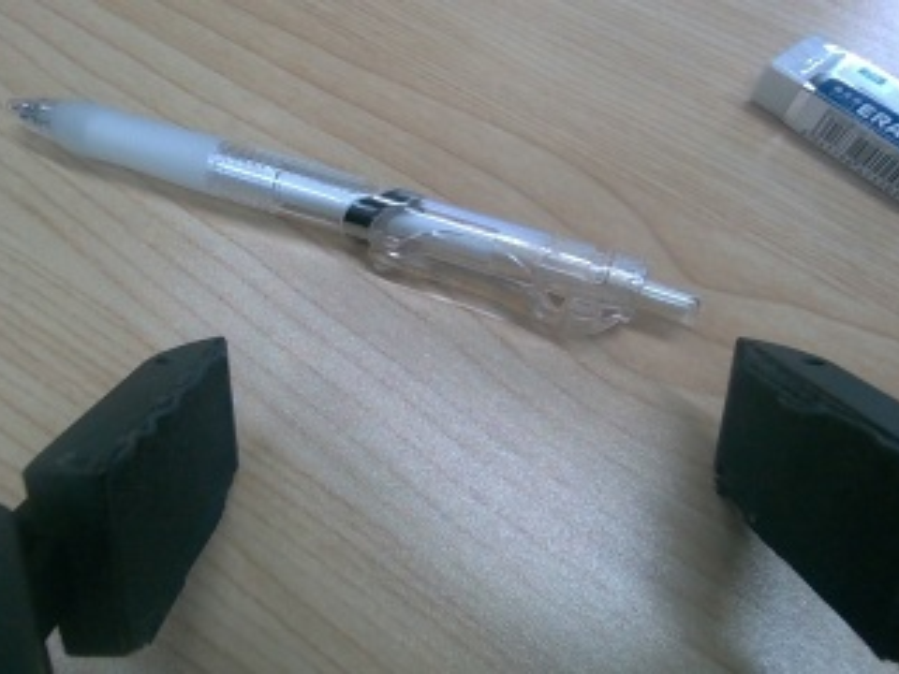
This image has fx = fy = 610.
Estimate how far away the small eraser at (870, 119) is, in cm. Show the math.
Real size ≈ 1.9 cm
Edge pixels: (845, 163), (892, 81)
Size in the image = √((892 - 845)² + (163 - 81)²) = 95 px
Depth = focal length × real size / size in the image = 610 × 1.9 / 95 = 12.2 cm
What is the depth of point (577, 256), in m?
0.110
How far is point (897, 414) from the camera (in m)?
0.066
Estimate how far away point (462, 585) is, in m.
0.093
